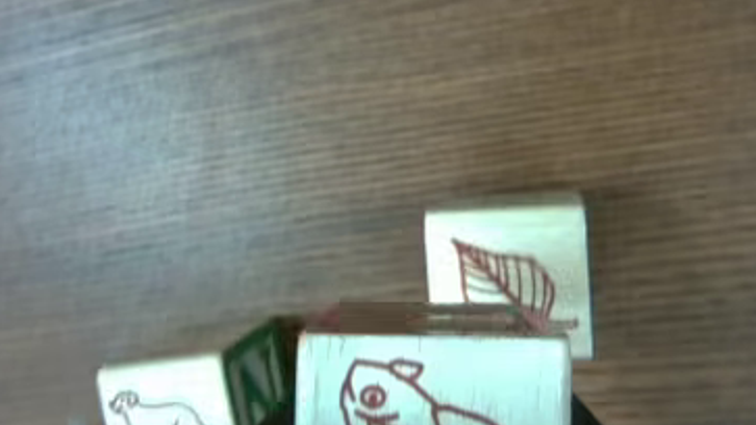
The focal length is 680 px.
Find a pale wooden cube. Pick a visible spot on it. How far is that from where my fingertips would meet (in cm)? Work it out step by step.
Where the fingertips would meet: at (431, 424), depth ≈ 9.5 cm
Pale wooden cube: at (507, 242), depth ≈ 12.9 cm
Forward = object depth - fingertip depth = 12.9 - 9.5 = 3.4 cm
Right of the fingertips ≈ 1.4 cm
Down from the fingertips ≈ -2.2 cm
Distance = sqrt(forward^2 + right^2 + down^2) = sqrt(3.4^2 + 1.4^2 + (-2.2)^2) = 4.3 cm
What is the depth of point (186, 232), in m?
0.173
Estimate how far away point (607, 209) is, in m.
0.155
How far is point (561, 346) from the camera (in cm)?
7.5
